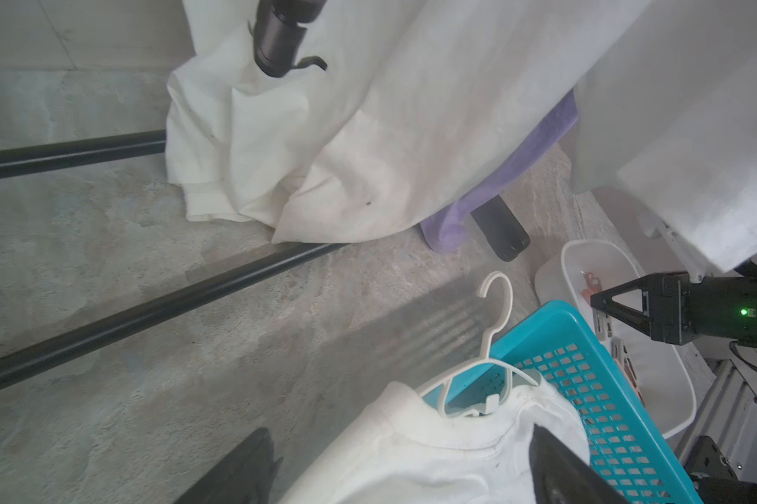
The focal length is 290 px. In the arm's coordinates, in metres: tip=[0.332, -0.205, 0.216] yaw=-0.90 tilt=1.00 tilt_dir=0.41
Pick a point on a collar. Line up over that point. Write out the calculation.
Collar: pixel (410, 415)
Where the gripper would land: (350, 435)
Offset right in the picture ≈ 0.036 m
Offset up in the picture ≈ 0.010 m
Picture right, in the arm's axes = (cos(yaw), sin(yaw)) = (cos(-0.90), sin(-0.90)) = (0.622, -0.783)
Picture up, in the arm's axes = (-sin(yaw), cos(yaw)) = (0.783, 0.622)
Move = offset right × picture right + offset up × picture up = 0.036 × (0.622, -0.783) + 0.010 × (0.783, 0.622) = (0.030, -0.022) m
New position = tip + move = (0.332, -0.205) + (0.030, -0.022) = (0.362, -0.227) m
Distance to move = √(0.030² + (-0.022)²) = 0.037 m
Lined up before the move (within 0.02 m)? 0.037 ≥ 0.02, so no
